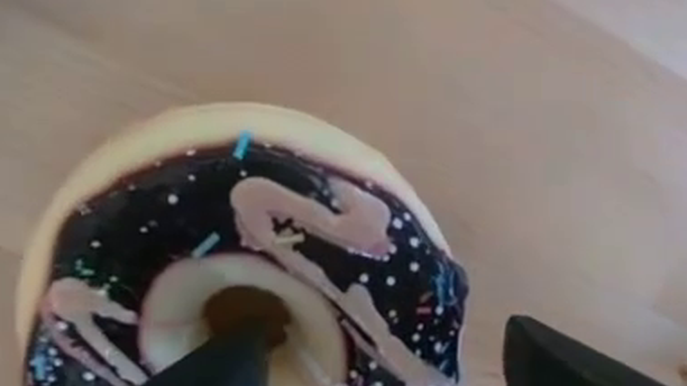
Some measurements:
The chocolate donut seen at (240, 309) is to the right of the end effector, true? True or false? false
